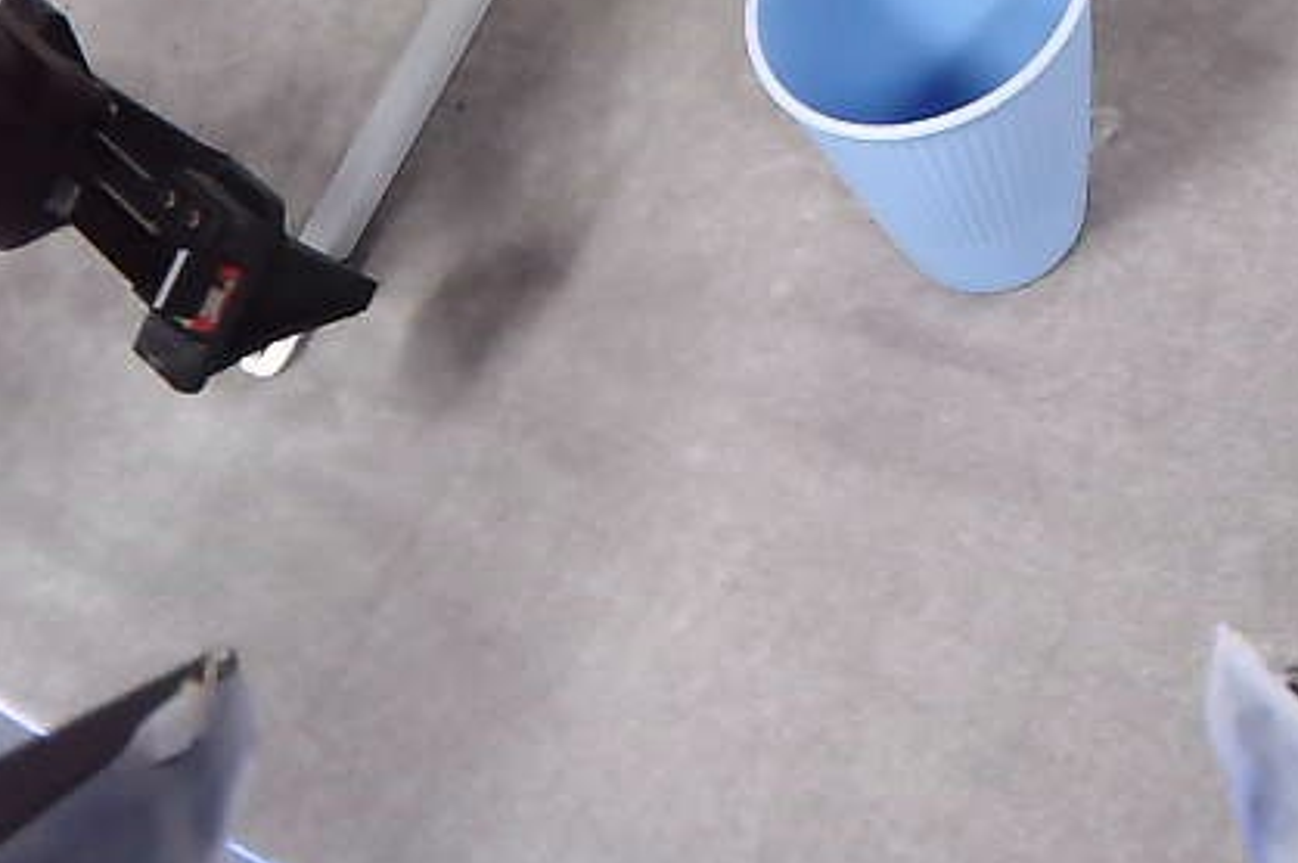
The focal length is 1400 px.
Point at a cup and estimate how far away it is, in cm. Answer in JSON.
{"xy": [939, 66], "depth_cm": 40.1}
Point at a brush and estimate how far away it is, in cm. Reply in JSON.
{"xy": [436, 66], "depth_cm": 50.6}
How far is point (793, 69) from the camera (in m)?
0.354
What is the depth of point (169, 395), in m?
0.498
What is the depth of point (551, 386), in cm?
44.9
